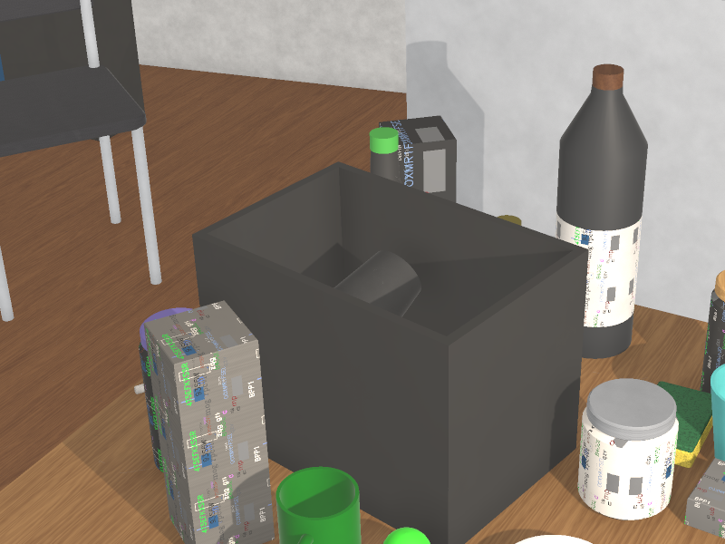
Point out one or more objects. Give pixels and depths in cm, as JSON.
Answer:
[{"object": "bottle", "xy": [604, 208], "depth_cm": 130.5}]

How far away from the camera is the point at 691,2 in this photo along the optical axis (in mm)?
1538

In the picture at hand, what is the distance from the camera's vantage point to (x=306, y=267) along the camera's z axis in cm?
132.7

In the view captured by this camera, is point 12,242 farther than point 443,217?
Yes

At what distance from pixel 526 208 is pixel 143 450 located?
28.34 inches

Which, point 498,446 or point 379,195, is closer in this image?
point 498,446

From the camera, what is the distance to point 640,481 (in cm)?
113.9

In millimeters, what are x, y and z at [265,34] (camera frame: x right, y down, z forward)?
(-332, -816, 4485)

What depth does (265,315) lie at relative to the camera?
117.2cm

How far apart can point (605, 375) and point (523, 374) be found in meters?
0.261

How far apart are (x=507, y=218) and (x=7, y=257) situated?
238.9cm

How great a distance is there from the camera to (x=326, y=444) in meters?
1.188

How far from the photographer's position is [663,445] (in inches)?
44.40

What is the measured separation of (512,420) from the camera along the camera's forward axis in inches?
45.04

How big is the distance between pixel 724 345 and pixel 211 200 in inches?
102.88

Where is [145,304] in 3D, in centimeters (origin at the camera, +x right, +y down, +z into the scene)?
(-54.2, 8.0, 325.2)

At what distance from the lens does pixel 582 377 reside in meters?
1.365

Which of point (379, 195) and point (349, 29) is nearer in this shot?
point (379, 195)
